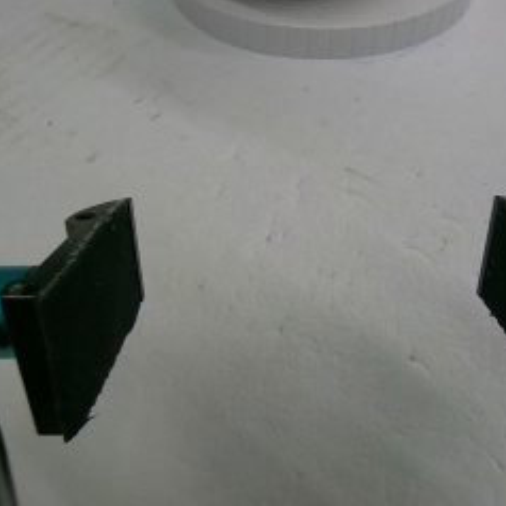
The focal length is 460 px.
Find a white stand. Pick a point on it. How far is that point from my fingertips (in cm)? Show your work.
Where the fingertips would meet: at (310, 277), depth ≈ 11.2 cm
White stand: at (328, 26), depth ≈ 20.5 cm
Ahead = object depth - fingertip depth = 20.5 - 11.2 = 9.3 cm
Right of the fingertips ≈ 1.6 cm
Down from the fingertips ≈ -10.6 cm
Distance = √(ahead² + right² + down²) = √(9.3² + 1.6² + (-10.6)²) = 14.2 cm
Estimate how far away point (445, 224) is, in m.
0.156
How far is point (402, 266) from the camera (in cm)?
14.6
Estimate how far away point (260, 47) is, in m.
0.216
